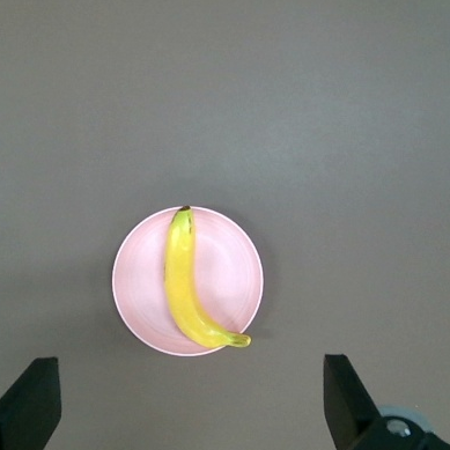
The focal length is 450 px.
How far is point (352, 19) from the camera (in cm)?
60.8
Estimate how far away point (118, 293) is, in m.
0.588
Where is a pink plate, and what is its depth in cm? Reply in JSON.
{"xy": [225, 268], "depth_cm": 60.7}
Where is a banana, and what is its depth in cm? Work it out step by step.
Position in the image: (185, 286)
Endpoints: (167, 232), (221, 348)
Apparent size = √((221 - 167)² + (348 - 232)²) = 128 px
Physical size ≈ 16.5 cm
Distance = focal length · physical size / apparent size = 450 · 16.5 / 128 = 58.0 cm
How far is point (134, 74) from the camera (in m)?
0.606
